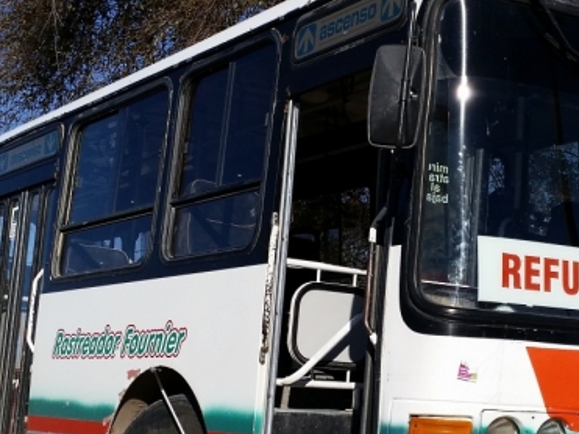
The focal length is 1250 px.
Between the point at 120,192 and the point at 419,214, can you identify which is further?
the point at 120,192

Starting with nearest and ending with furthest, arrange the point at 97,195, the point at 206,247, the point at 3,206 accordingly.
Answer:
the point at 206,247
the point at 97,195
the point at 3,206

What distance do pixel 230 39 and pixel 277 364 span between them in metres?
1.91

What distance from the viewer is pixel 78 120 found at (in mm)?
8429

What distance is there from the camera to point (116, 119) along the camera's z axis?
7942 mm

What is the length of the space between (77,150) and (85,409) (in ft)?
6.01

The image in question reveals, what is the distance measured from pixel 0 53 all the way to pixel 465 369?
473 inches

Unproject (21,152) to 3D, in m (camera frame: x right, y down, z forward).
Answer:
(-1.97, -0.47, 9.39)

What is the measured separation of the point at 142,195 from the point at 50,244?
1.34 m

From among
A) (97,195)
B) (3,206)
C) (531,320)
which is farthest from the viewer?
(3,206)

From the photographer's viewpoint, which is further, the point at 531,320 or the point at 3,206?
the point at 3,206

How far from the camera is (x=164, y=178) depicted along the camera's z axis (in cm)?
702

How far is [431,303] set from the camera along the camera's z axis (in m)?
4.92

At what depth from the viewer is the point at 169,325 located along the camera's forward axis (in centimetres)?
669

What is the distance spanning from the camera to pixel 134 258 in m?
7.24

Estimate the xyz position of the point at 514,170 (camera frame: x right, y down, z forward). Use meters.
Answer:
(0.92, -0.19, 5.12)

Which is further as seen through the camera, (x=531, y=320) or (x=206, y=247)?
(x=206, y=247)

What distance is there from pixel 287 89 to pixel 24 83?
10735mm

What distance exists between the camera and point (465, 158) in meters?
5.08

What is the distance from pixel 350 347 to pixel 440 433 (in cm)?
138

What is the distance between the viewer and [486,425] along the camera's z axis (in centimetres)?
488

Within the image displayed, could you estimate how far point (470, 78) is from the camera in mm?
5128

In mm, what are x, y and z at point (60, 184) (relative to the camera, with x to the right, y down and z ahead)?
(-1532, -211, 8523)
